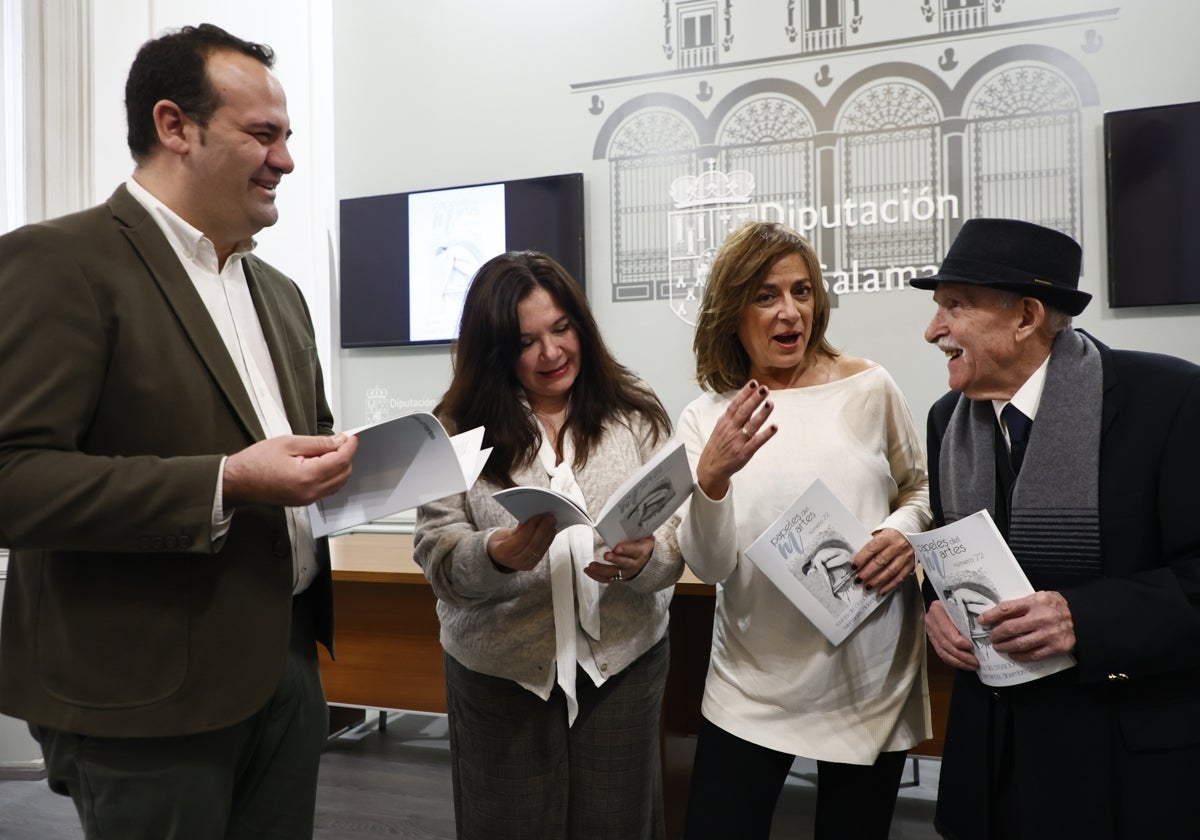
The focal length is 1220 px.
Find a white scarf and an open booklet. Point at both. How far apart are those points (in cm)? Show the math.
White scarf: at (569, 575), depth ~ 216.1 cm
Open booklet: at (622, 505), depth ~ 189.3 cm
Difference in the image plane ~ 16.7 cm
Depth difference = 216.1 - 189.3 = 26.8 cm
Distance = sqrt(difference in the image plane**2 + depth difference**2) = sqrt(16.7**2 + 26.8**2) = 31.6 cm
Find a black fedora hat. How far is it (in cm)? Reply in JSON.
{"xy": [1014, 262], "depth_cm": 197.2}
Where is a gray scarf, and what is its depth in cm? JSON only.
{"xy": [1044, 469], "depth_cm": 191.9}
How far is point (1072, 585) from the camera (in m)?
1.904
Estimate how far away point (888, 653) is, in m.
2.173
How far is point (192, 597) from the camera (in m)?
1.760
